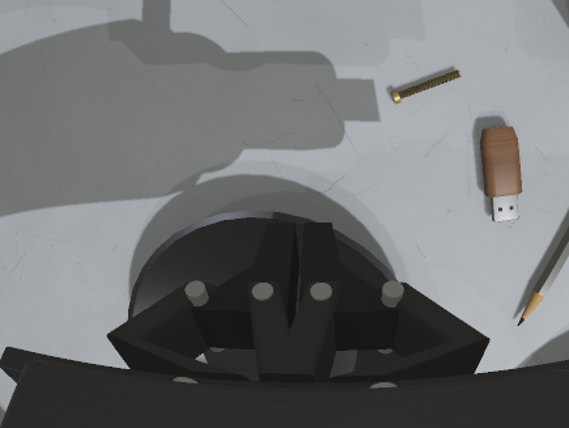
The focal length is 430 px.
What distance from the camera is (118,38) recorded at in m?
0.204

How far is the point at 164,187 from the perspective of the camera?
21.3cm

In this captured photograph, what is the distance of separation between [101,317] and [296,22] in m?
0.198

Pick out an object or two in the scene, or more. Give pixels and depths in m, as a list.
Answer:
- USB stick (501, 172): 0.168 m
- bolt (424, 85): 0.173 m

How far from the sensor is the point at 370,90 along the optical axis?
0.183m

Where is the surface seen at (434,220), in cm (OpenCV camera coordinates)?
(6.9, 0.4, 18.8)

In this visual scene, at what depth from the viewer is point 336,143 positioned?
19.1 cm

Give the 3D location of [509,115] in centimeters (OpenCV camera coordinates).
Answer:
(10.2, -4.4, 17.1)

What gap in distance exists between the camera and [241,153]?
20.1 centimetres

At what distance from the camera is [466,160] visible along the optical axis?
180 mm

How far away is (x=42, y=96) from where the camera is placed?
221 millimetres

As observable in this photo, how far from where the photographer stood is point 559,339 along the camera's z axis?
0.185 m
